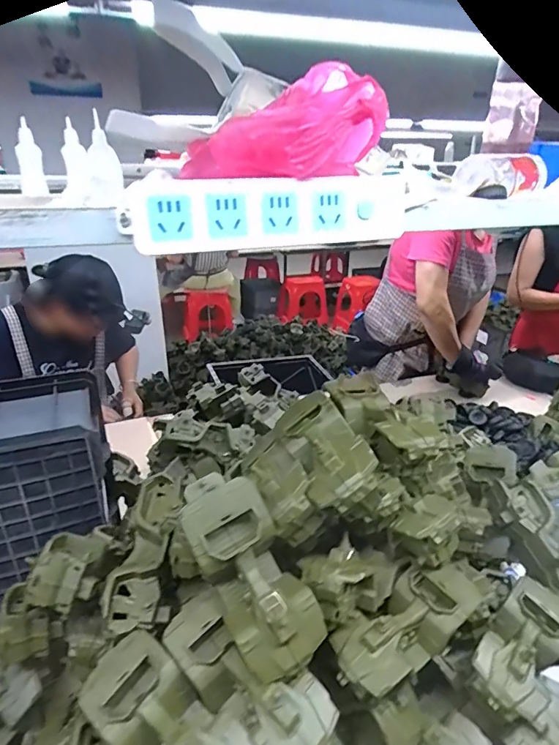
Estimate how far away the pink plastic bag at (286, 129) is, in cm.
36.5
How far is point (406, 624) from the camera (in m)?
0.471
